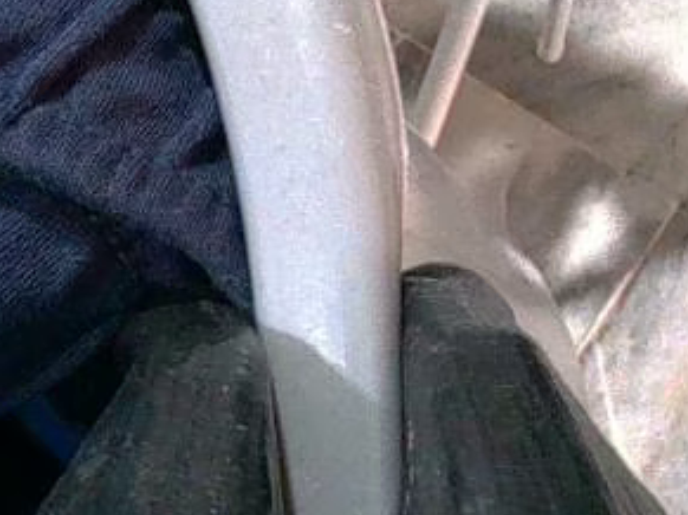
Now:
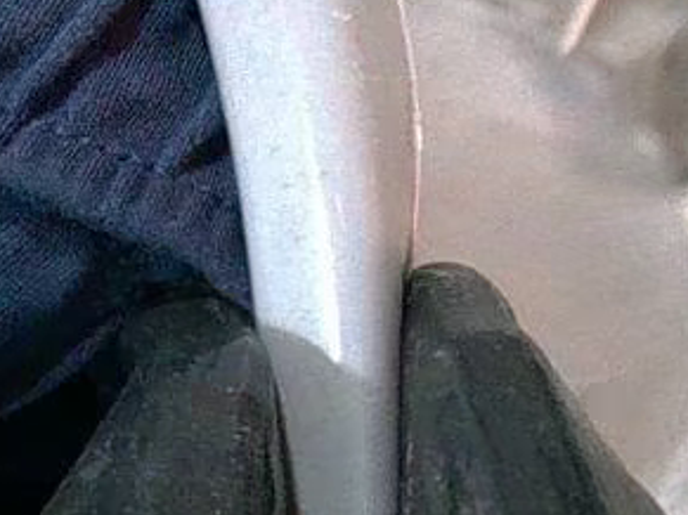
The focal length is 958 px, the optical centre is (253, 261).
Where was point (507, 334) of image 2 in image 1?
on the gripper
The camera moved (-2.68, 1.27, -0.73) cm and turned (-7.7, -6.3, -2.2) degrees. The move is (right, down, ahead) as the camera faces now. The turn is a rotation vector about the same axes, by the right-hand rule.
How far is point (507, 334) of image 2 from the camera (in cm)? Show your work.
Match in image 1: it moves with the camera, so can't triangulate
Depth ≈ 8.0 cm
